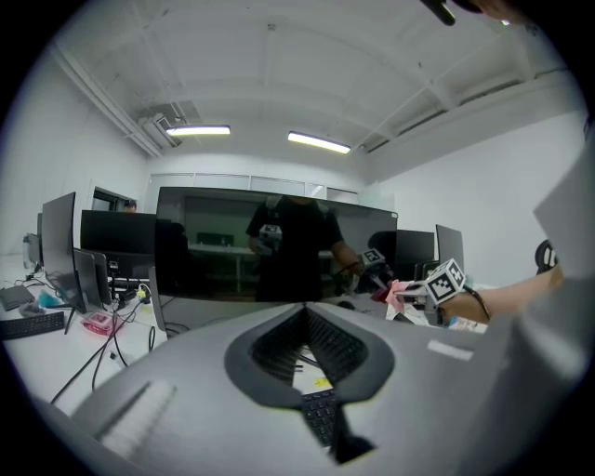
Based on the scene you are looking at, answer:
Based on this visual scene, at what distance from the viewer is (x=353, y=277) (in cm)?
33.4

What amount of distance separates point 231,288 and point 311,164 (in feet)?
10.680

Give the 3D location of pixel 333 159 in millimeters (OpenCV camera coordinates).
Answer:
(817, -1860, 3123)

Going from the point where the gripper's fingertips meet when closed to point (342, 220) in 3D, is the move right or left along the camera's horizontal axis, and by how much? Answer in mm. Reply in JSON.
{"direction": "right", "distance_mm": 94}

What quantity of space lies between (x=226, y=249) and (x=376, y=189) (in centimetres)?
314.0

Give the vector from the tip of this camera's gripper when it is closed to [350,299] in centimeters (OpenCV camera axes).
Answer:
(12.2, 11.4, 22.2)

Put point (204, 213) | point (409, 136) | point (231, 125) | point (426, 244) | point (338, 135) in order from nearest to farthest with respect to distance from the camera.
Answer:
point (204, 213)
point (426, 244)
point (409, 136)
point (231, 125)
point (338, 135)

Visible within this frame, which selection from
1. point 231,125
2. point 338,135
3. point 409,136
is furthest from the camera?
point 338,135

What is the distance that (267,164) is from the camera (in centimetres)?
272.2

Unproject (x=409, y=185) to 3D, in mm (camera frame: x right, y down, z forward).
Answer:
(2107, -962, 2199)

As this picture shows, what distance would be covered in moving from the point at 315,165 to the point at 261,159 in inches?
47.62

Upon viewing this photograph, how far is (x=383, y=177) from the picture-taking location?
2.855 metres

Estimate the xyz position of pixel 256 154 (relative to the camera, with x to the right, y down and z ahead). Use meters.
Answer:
(-0.926, -1.716, 2.660)

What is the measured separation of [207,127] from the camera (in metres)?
1.658

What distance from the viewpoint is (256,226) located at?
274mm

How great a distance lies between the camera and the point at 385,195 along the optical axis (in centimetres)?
269.4

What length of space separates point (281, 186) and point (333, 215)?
8.886ft

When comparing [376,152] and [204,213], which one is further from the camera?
[376,152]

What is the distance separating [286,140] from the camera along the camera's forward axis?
9.255 ft

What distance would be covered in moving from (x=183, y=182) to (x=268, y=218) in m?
3.219

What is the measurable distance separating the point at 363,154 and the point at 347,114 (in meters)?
1.580

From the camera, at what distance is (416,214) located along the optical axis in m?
2.074

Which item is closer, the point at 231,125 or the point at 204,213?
the point at 204,213

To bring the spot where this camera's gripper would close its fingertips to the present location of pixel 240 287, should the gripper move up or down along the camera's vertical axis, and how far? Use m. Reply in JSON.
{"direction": "down", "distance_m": 0.055}

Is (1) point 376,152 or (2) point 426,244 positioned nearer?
(2) point 426,244

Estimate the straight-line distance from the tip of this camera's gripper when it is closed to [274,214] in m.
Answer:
0.208

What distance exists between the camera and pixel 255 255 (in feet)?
0.901
